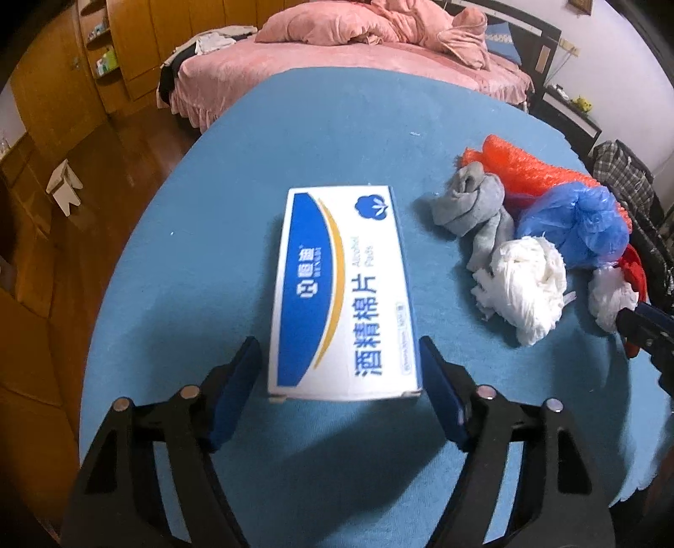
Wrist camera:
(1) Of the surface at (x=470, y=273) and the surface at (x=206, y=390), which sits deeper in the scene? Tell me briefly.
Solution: The surface at (x=470, y=273) is deeper.
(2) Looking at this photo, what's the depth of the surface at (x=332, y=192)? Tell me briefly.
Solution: Approximately 12.8 cm.
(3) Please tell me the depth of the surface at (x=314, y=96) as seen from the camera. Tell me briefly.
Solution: Estimated at 27.0 cm.
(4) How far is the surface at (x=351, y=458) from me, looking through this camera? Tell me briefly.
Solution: Looks like 9.5 cm.
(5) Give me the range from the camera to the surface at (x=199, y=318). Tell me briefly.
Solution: I'd estimate 12.6 cm.
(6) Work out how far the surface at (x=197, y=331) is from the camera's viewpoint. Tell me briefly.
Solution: 12.3 cm or so.
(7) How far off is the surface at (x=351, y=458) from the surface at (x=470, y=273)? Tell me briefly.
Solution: Somewhere around 12.2 cm.
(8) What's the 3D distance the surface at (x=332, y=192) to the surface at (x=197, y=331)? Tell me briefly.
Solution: Somewhere around 10.3 cm.
